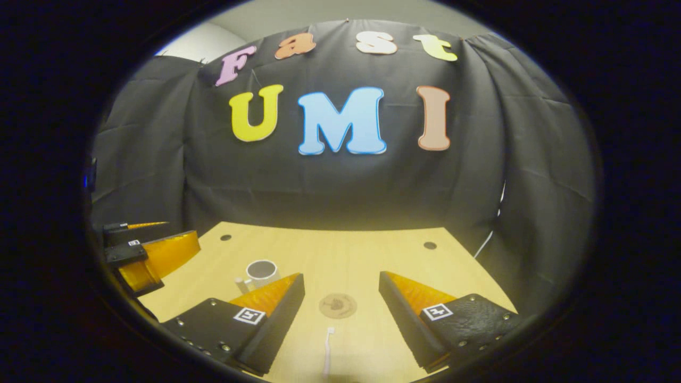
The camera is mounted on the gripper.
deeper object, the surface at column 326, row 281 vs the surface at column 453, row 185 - the surface at column 453, row 185
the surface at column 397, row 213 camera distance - 68 centimeters
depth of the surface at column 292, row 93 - 55 centimeters
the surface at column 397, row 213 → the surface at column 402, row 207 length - 3 centimeters
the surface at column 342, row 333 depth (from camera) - 27 centimeters
